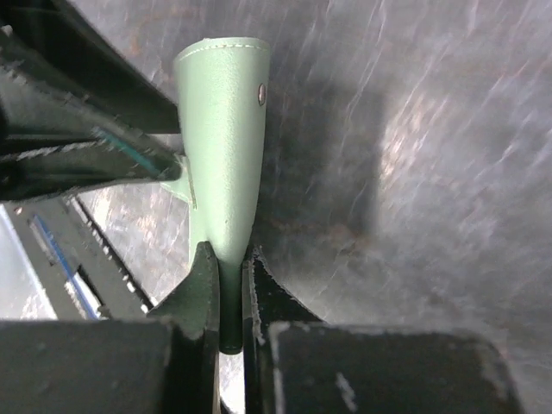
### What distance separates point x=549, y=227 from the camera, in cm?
11.6 cm

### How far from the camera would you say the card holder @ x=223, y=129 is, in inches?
4.5 in

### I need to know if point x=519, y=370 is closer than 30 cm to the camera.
yes

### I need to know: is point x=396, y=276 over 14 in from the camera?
no

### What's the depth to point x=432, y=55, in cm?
13.2 cm

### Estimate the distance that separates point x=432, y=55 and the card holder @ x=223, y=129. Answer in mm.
77 mm

